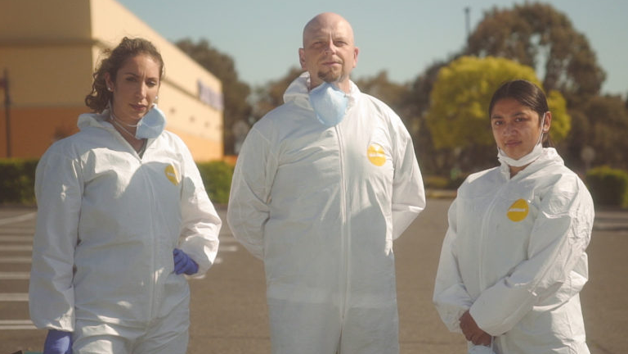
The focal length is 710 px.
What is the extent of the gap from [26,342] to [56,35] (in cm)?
2780

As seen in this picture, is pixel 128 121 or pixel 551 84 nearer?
pixel 128 121

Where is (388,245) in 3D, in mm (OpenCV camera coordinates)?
(327, 298, 3094)

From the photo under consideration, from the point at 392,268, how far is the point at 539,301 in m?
0.63

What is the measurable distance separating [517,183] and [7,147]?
3132cm

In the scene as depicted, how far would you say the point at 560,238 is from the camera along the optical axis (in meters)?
2.76

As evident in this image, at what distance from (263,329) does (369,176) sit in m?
3.75

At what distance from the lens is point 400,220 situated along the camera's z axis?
10.8 ft

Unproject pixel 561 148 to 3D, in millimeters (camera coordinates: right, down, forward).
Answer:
(18744, -2136, 53597)

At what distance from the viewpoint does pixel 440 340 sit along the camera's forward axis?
6.08 metres

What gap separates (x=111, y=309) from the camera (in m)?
2.76

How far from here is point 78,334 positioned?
272 centimetres

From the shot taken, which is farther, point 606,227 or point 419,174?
point 606,227

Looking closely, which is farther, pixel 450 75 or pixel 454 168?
pixel 454 168

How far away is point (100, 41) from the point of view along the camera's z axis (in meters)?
32.2

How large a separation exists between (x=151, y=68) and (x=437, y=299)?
5.10 feet

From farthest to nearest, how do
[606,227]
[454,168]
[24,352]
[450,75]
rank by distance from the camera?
[454,168], [450,75], [606,227], [24,352]

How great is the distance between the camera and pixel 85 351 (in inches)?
106

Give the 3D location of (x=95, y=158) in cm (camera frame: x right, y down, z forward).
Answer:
(-86, -7, 280)

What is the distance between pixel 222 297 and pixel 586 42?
54313mm

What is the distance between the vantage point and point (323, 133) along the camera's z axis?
10.1ft

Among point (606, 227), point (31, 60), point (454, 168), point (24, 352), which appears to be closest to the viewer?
point (24, 352)

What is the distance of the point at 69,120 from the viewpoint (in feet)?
104
